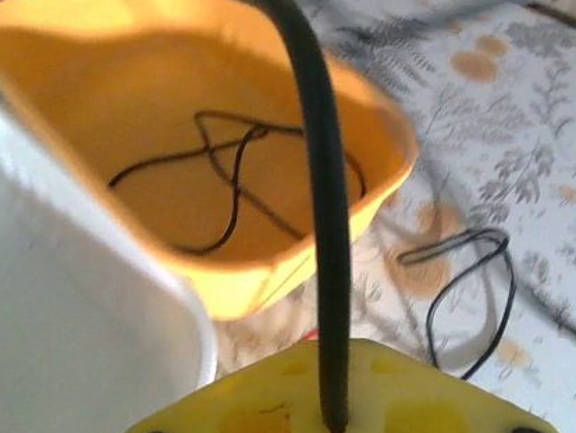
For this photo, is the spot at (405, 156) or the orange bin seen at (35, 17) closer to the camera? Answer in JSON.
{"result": "spot at (405, 156)"}
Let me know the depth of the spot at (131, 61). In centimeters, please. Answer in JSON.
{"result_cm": 39.2}
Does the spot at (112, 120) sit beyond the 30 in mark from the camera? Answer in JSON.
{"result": false}
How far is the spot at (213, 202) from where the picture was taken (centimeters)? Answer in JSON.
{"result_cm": 32.6}
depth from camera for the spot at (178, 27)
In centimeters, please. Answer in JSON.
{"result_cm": 39.8}
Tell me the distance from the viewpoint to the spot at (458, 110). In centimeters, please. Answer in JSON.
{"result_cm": 40.4}
